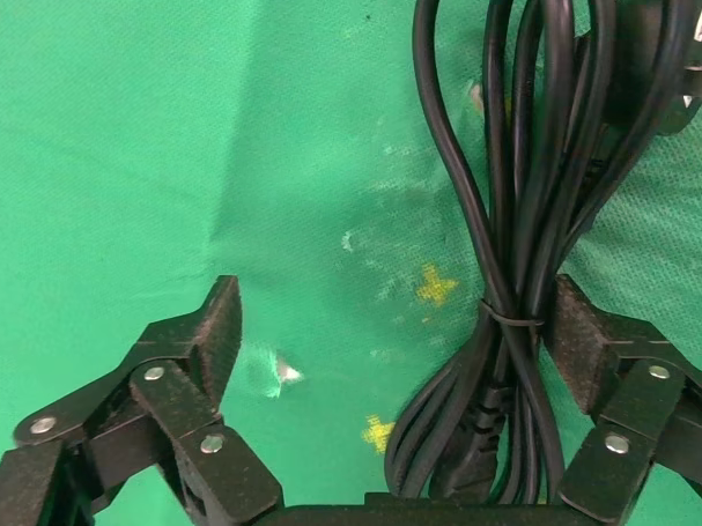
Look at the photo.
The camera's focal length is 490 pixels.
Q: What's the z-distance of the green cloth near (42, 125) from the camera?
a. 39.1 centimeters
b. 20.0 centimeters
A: b.
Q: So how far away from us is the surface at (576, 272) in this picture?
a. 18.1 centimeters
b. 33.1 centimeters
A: a.
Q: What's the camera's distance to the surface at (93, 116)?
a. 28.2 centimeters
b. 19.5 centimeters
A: b.
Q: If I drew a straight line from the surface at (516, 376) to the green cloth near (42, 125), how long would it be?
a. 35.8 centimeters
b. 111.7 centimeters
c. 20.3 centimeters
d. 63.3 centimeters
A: c.
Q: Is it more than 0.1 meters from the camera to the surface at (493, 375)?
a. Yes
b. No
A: a.
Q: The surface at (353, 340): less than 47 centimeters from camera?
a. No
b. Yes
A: b.
